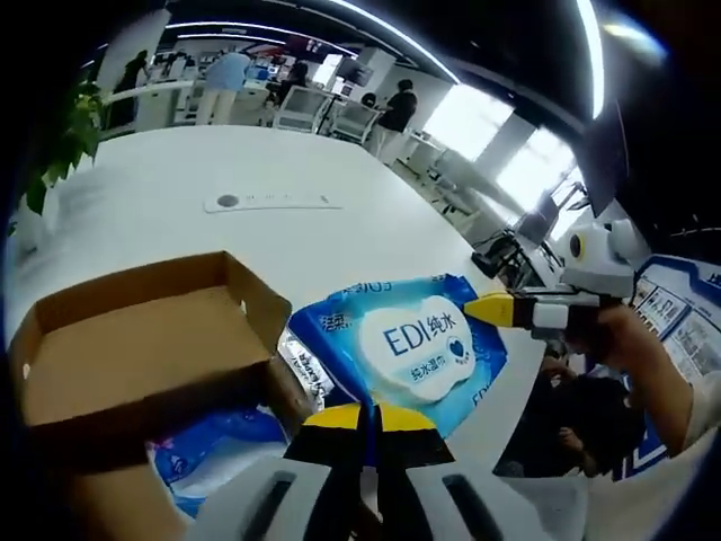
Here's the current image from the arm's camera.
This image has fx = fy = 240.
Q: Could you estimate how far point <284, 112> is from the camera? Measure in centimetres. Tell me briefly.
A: The camera sees point <284, 112> at a depth of 167.9 centimetres.
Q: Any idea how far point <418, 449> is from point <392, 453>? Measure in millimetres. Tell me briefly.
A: The 3D distance between point <418, 449> and point <392, 453> comes to 9 millimetres.
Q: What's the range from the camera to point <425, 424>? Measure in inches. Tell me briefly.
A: From where the picture was taken, point <425, 424> is about 3.2 inches away.
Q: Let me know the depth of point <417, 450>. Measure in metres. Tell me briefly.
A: Point <417, 450> is at a depth of 0.065 metres.
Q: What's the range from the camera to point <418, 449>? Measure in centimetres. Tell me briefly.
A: From the viewpoint of this photo, point <418, 449> is 6.6 centimetres away.
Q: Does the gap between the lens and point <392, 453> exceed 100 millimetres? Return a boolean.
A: False
